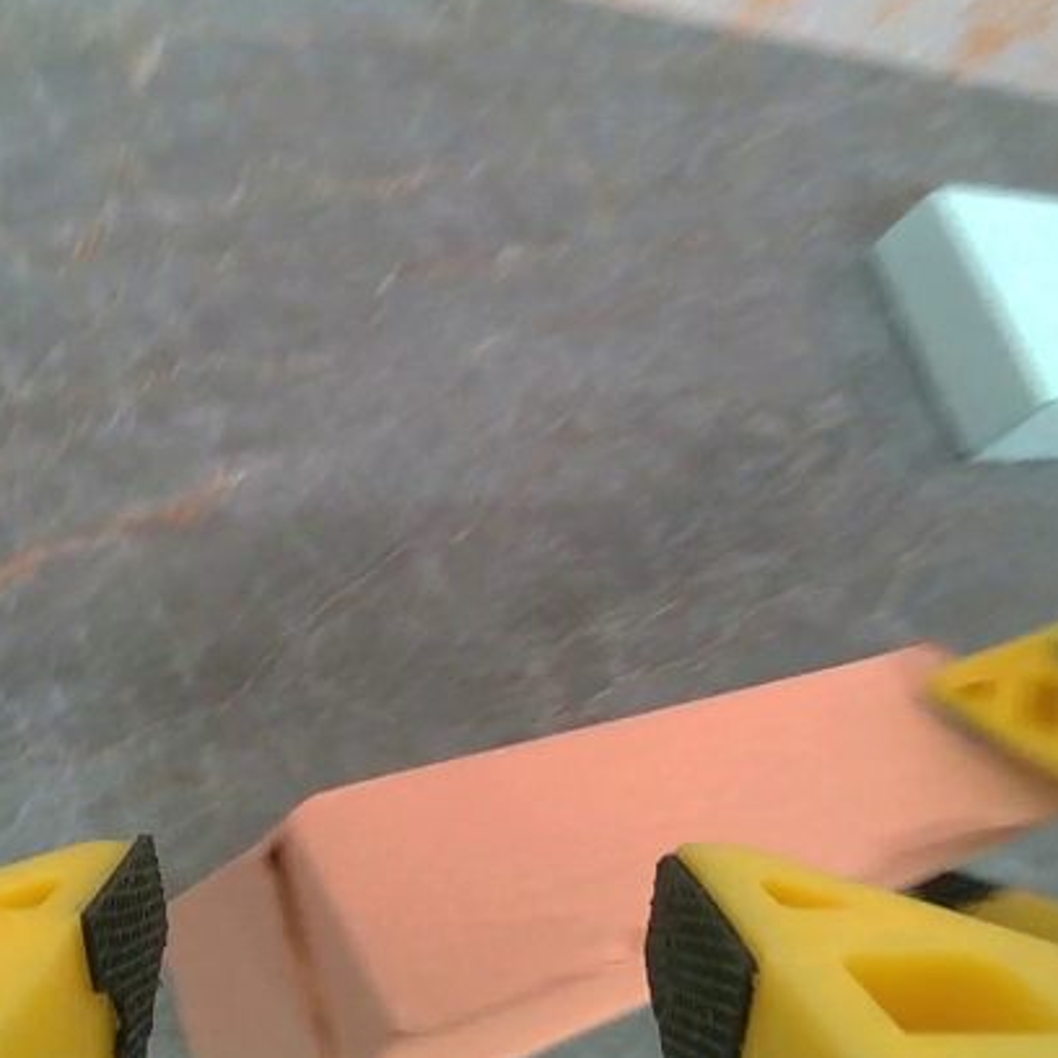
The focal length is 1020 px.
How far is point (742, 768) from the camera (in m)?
0.175
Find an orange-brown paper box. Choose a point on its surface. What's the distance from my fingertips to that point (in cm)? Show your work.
Where the fingertips would meet: at (407, 890), depth ≈ 9.4 cm
Orange-brown paper box: at (434, 924), depth ≈ 13.9 cm
Ahead = object depth - fingertip depth = 13.9 - 9.4 = 4.5 cm
Right of the fingertips ≈ 0.4 cm
Down from the fingertips ≈ 2.1 cm
Total distance = √(ahead² + right² + down²) = √(4.5² + 0.4² + 2.1²) = 5.0 cm
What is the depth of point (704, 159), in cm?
43.3
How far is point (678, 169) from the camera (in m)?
0.422
